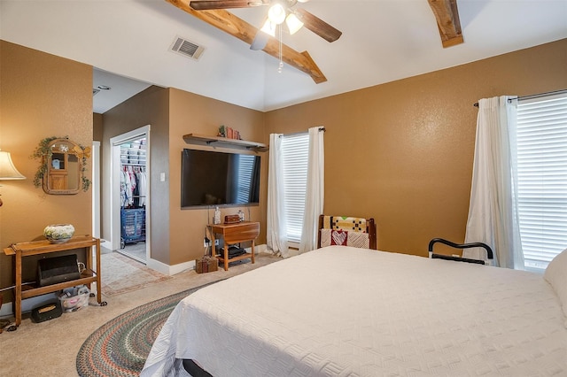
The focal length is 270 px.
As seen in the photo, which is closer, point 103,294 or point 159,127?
point 103,294

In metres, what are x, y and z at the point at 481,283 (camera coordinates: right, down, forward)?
(1.24, 0.59, 1.69)

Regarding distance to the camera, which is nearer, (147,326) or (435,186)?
(147,326)

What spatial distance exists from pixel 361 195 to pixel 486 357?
2959 millimetres

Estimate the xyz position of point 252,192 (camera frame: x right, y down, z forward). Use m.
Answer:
(-0.56, 0.07, 4.79)

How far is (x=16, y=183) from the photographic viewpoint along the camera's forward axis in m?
2.60

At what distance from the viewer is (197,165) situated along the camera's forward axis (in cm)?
402

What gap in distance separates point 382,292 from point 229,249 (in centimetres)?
315

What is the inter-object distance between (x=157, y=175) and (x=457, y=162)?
13.0 feet

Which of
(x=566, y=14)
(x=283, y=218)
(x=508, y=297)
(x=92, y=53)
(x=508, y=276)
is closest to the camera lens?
(x=508, y=297)

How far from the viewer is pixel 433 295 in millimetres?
1512

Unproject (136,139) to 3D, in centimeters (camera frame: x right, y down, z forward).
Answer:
(-247, -83, 455)

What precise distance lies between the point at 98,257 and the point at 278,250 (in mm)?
2706

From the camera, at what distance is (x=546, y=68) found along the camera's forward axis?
2.60m

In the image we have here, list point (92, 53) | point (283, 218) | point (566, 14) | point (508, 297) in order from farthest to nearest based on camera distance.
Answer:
point (283, 218) → point (92, 53) → point (566, 14) → point (508, 297)

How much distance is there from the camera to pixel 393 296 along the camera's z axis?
1.50 m

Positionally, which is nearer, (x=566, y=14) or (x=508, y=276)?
(x=508, y=276)

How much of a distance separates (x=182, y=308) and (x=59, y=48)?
2995 millimetres

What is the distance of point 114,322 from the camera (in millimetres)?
2438

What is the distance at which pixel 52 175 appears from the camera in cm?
278

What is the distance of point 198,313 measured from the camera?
1379mm

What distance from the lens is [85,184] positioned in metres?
3.03

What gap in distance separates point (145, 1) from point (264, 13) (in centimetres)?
121
